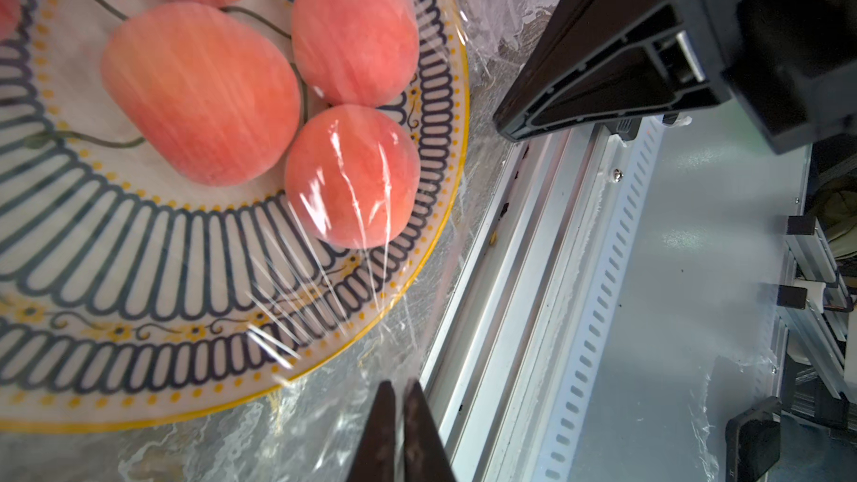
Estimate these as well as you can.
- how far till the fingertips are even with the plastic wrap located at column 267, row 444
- 1.8 centimeters
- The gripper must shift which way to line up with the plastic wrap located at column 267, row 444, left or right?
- left
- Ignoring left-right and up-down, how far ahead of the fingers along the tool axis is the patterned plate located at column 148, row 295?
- 2.0 centimeters
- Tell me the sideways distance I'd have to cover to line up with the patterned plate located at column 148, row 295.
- 8.3 centimeters left
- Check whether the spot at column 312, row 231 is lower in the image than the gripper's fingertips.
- no
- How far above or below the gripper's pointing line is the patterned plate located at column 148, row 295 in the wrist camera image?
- 1.9 centimeters up
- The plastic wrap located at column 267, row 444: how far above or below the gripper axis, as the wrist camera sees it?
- 5.6 centimeters down
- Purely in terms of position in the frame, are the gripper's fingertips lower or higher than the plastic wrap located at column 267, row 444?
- higher
